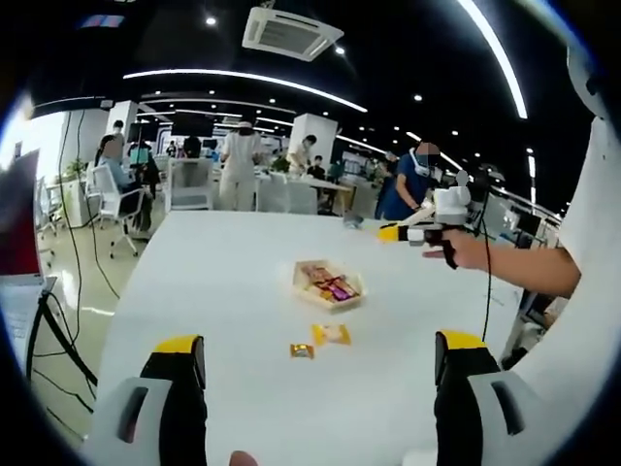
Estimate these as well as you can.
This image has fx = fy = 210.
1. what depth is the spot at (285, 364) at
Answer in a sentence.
The depth is 12.0 inches.
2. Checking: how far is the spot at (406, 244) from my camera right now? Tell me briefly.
43.1 inches from the camera.
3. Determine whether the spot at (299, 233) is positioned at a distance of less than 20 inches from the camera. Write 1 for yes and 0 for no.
0
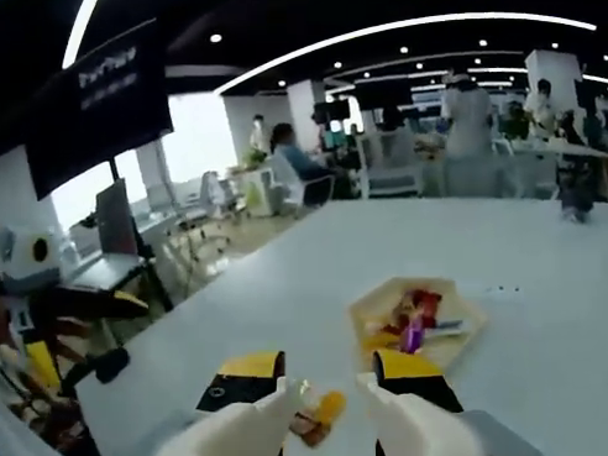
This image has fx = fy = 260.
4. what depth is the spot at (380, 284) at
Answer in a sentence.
The depth is 18.9 inches.
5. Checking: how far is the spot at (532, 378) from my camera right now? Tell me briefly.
7.4 inches from the camera.
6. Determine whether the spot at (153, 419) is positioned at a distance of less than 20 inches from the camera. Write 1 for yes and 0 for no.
1
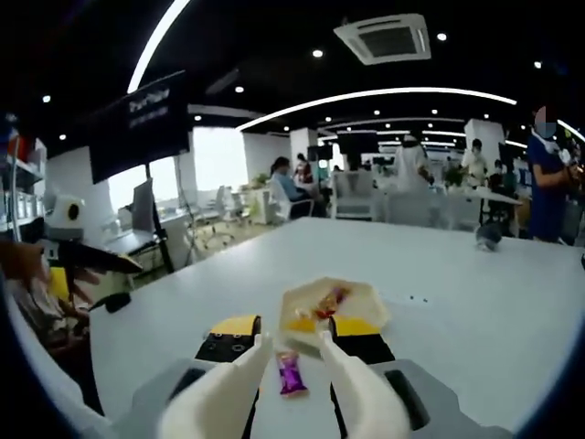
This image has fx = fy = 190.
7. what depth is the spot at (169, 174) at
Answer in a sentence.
The depth is 150.0 inches.
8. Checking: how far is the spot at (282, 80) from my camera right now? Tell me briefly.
115.3 inches from the camera.
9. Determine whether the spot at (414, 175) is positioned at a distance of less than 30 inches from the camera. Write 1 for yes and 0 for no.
0
